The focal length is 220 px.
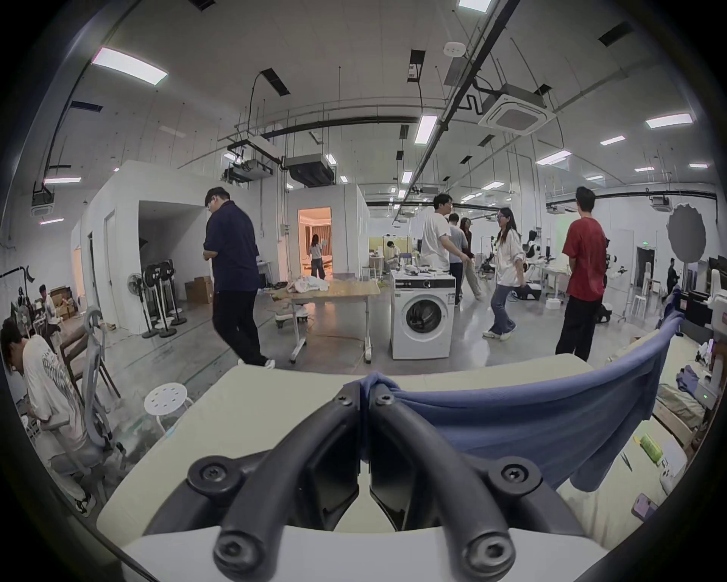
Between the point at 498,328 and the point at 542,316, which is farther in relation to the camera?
the point at 542,316

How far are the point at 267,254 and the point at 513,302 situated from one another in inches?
263.62

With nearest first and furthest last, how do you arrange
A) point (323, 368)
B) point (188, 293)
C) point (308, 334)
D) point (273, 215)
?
point (323, 368) → point (308, 334) → point (188, 293) → point (273, 215)

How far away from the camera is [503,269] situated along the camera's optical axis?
210.7 cm

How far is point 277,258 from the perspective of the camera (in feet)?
20.143

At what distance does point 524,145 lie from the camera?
4649mm

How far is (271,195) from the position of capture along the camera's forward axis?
5746mm

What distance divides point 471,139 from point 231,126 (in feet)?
26.620

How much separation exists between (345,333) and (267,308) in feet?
6.574

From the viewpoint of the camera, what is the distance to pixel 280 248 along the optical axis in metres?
6.249

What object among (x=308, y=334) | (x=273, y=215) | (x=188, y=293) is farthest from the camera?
(x=273, y=215)

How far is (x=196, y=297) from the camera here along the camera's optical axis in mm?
4232

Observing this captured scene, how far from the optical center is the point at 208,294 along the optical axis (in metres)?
4.203

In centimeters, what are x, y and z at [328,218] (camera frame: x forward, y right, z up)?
(681.4, -116.9, 243.0)

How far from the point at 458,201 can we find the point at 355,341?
770.9 centimetres

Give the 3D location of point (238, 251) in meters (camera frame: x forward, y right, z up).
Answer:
(1.437, -0.951, 0.305)

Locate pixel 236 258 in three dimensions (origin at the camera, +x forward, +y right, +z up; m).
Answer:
(1.431, -0.961, 0.252)

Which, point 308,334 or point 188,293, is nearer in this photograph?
point 308,334

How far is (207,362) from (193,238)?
3963 millimetres

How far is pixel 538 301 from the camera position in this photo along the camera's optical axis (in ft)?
12.420

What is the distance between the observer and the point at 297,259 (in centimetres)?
692.0

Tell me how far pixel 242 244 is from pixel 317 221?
5823 millimetres

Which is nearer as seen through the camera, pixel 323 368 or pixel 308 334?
pixel 323 368
